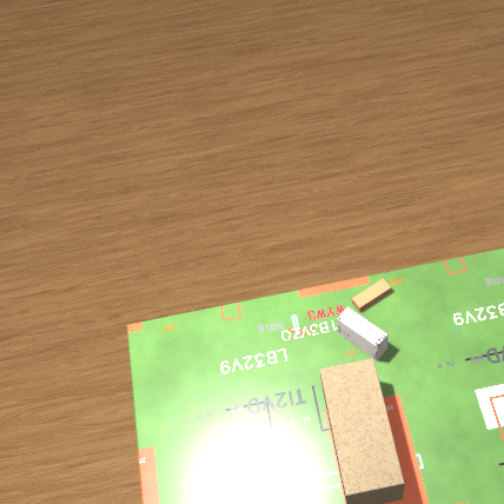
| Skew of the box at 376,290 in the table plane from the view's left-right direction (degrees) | 32 degrees |
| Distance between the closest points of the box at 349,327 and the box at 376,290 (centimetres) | 1.9 cm |
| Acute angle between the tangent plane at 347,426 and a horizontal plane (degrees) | 0 degrees |
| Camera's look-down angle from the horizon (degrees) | 57 degrees |
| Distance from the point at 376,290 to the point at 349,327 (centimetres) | 8.1 cm |
